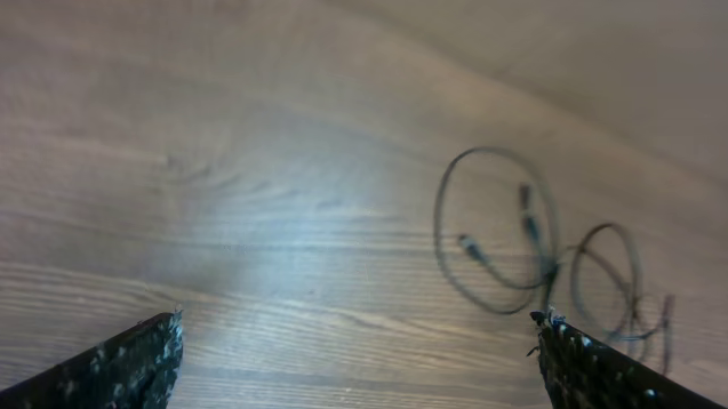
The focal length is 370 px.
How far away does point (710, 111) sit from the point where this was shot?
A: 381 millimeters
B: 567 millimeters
B
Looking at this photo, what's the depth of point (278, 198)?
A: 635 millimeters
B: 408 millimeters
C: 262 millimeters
B
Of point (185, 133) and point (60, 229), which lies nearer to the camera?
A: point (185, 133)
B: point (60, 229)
B
